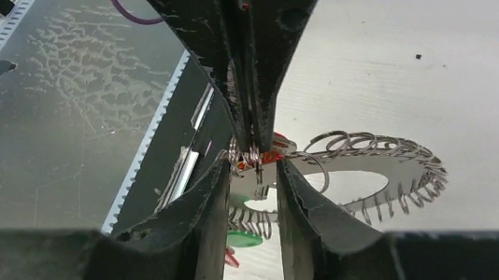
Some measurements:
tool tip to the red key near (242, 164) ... 1.0 cm
